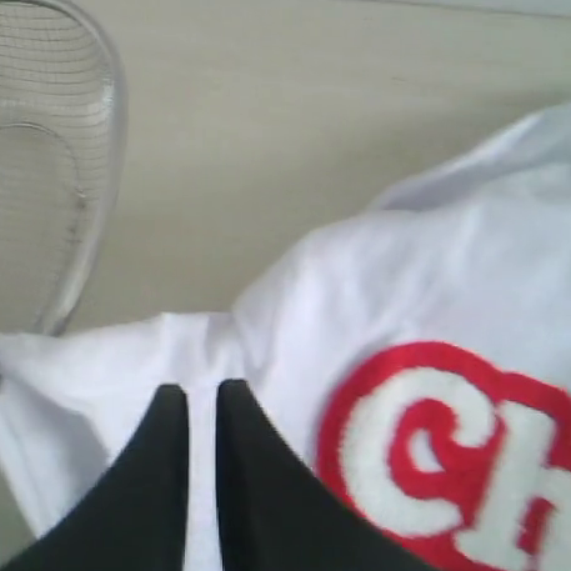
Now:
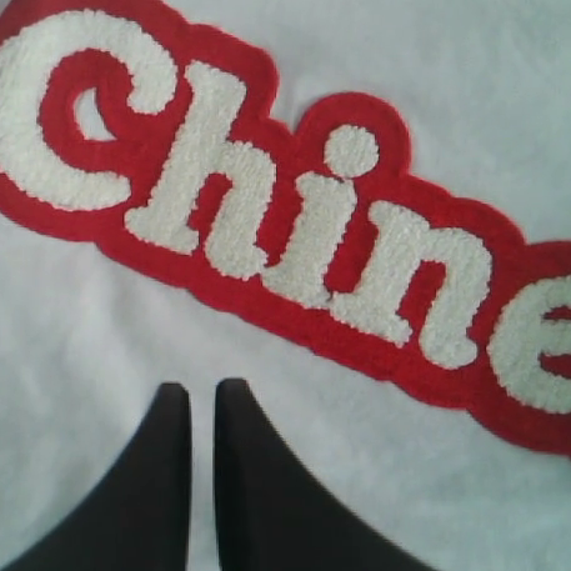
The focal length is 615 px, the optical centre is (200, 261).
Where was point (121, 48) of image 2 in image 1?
[448, 395]
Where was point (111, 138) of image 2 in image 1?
[441, 470]
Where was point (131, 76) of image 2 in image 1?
[457, 418]
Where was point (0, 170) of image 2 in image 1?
[357, 507]
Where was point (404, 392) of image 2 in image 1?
out of view
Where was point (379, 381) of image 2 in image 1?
out of view
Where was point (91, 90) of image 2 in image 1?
[425, 431]
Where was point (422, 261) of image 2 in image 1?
out of view
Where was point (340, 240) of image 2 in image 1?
out of view
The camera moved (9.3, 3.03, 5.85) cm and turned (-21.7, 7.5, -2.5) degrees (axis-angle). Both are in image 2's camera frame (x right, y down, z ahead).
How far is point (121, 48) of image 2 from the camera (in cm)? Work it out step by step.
Same point in image 1: (448, 395)
Lens distortion: small
With the camera's turn undone = (448, 395) rotated by (21.7, -7.5, 2.5) degrees = (355, 167)
Shift in x = 355 - 121 = 234 px
Pixels from centre = 355 - 200 = 155 px
Depth = (focal length * move right - pixels from centre * move ahead) / shift = (615 * 9.3 - 155 * 5.85) / 234 = (5719.5 - 906.75) / 234 = 4812.75 / 234 = 20.6 cm
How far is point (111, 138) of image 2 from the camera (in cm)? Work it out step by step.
Same point in image 1: (441, 470)
Lens distortion: small
With the camera's turn undone = (441, 470) rotated by (21.7, -7.5, 2.5) degrees = (338, 234)
Shift in x = 338 - 111 = 227 px
Pixels from centre = 338 - 200 = 138 px
Depth = (focal length * move right - pixels from centre * move ahead) / shift = (615 * 9.3 - 138 * 5.85) / 227 = (5719.5 - 807.3) / 227 = 4912.2 / 227 = 21.6 cm
